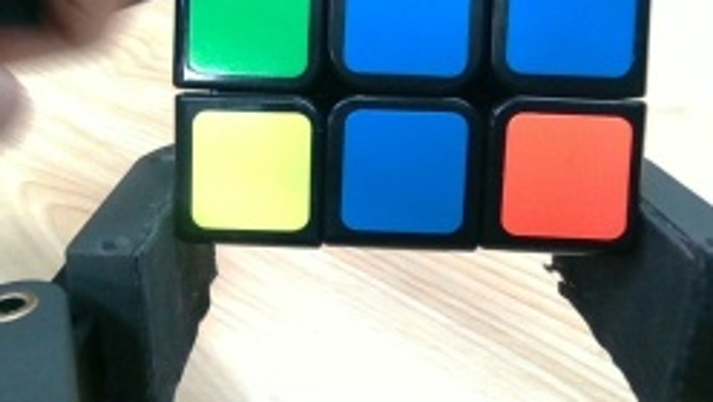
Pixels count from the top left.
Under 10 inches from the camera, the spot at [585, 366]? yes
Under 1 inch from the camera, the spot at [521, 139]? no
Under 2.2 inches from the camera, the spot at [352, 133]? no
Under 1.7 inches from the camera, the spot at [631, 18]? no
Under 6.8 inches from the camera, the spot at [573, 225]? yes
